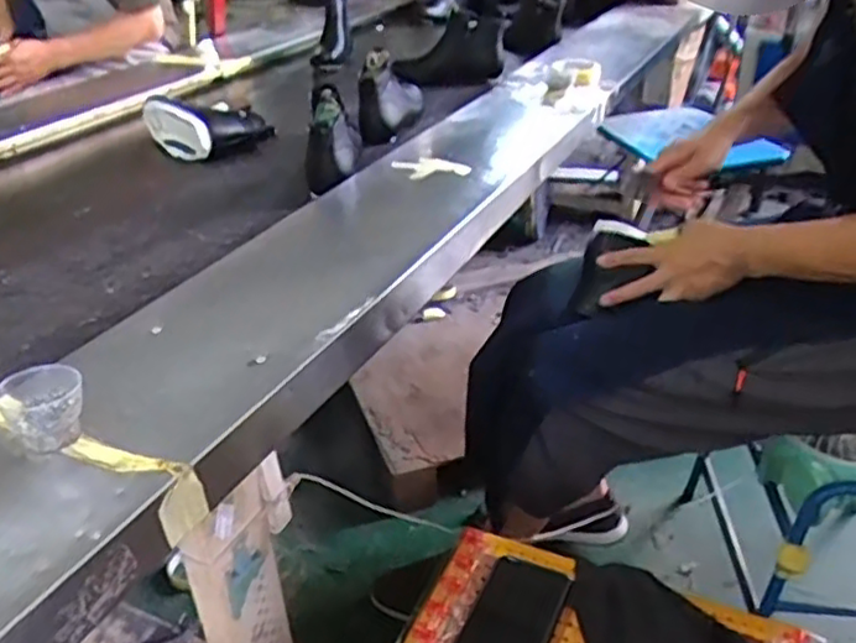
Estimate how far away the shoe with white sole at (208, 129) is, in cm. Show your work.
Endpoints: (142, 117), (274, 134)
Real size: about 25.1 cm
Size in pixels = sqrt((274 - 142)^2 + (134 - 117)^2) = 133 px
Focal length: about 770 px
Distance from the camera = focal length * real size / size in pixels = 770 * 25.1 / 133 = 145.3 cm
